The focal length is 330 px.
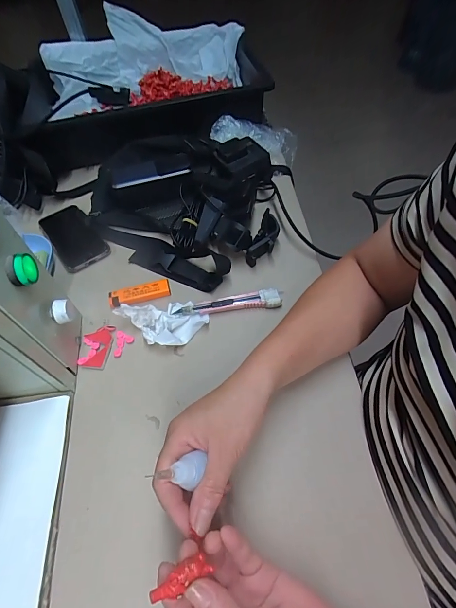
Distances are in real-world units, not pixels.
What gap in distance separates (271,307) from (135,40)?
0.75 m

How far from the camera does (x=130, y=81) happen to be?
0.74 meters

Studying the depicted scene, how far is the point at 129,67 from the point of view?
0.77 metres

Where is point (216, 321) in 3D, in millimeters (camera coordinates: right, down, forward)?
(-15, 23, 424)

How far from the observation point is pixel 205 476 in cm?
25.5

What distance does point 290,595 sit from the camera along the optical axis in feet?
0.81

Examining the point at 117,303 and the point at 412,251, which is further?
the point at 117,303

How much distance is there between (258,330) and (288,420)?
11.5 centimetres

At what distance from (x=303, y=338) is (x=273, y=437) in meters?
0.11

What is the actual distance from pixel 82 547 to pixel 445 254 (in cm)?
38.3

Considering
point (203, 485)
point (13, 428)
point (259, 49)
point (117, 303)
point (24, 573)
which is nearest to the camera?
point (203, 485)

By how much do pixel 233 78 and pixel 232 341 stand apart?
611 mm

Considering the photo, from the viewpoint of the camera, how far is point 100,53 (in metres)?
0.77

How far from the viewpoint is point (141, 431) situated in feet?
1.16

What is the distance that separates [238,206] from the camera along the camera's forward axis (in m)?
0.49

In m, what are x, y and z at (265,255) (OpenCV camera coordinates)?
(0.054, -0.070, 0.481)

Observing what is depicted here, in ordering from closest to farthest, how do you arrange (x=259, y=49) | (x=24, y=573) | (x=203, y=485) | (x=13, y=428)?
(x=203, y=485) → (x=24, y=573) → (x=13, y=428) → (x=259, y=49)

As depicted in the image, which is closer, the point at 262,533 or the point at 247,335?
the point at 262,533

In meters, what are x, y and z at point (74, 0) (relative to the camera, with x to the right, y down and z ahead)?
(-0.334, -0.662, 0.724)

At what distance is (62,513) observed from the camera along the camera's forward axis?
30.6cm

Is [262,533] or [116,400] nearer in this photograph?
[262,533]

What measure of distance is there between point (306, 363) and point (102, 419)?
0.22m

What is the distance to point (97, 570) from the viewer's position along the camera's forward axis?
0.942ft
